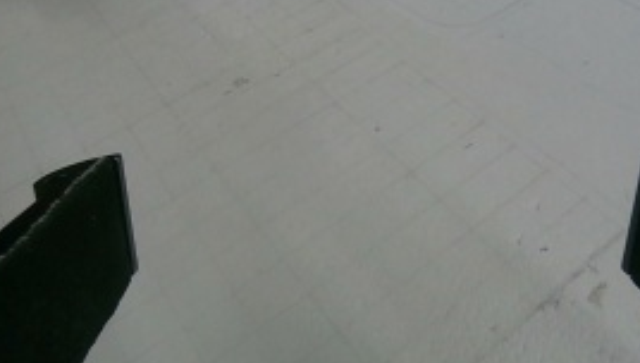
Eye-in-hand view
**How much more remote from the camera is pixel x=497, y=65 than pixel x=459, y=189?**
4.2 cm.

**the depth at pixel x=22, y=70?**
31.1 cm.

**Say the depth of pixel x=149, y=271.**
22.4 cm.

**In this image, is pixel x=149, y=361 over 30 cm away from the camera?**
No.

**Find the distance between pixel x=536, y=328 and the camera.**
19.4 cm.

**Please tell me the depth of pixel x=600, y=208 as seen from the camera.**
22.0 cm.

